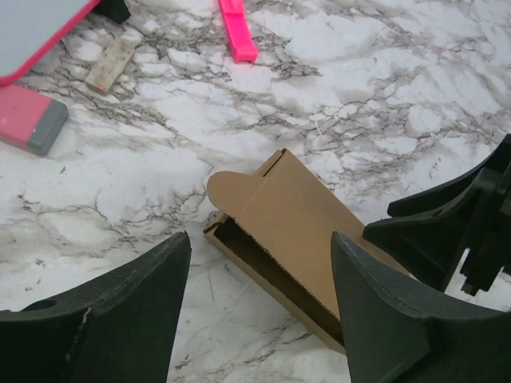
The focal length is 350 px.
The forward distance from the fingertips along the approach axis to the eraser block at (22, 117) is 5 inches.
The pink marker at (243, 48) is positioned to the gripper's left.
To reach the eraser block at (22, 117), the hand has to go left.
Measured along the approach axis, the fingertips are short of the pink marker at (243, 48) by 11 inches.
